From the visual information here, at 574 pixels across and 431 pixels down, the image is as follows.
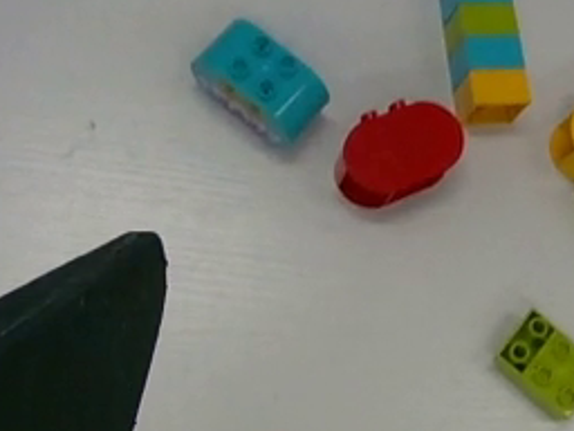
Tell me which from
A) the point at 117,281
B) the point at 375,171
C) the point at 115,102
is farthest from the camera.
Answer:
the point at 115,102

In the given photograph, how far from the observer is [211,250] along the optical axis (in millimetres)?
433

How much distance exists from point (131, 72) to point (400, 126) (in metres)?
0.138

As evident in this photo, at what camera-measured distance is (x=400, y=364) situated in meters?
0.428

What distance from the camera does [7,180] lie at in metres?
0.433

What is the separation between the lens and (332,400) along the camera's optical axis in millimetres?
420

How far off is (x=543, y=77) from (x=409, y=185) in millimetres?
121

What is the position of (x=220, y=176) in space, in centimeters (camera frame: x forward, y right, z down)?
(44.3, -3.1, -2.0)

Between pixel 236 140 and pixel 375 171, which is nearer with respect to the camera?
pixel 375 171

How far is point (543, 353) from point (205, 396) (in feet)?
0.526

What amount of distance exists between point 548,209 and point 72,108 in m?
0.247

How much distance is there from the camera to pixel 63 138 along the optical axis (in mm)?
440

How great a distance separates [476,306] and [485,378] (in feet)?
0.117

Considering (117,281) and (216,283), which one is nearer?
(117,281)

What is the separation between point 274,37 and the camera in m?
0.464

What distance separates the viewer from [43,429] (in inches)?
4.40

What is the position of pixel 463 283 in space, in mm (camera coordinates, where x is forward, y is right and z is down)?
(441, 90, 35)

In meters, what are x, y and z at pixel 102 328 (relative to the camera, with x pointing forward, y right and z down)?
(0.129, -0.025, 0.016)

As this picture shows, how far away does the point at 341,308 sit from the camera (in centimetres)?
43.2

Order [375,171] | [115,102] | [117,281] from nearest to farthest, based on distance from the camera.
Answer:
1. [117,281]
2. [375,171]
3. [115,102]

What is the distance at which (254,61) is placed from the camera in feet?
1.374

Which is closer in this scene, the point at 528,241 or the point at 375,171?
the point at 375,171

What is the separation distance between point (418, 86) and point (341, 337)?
0.140 metres
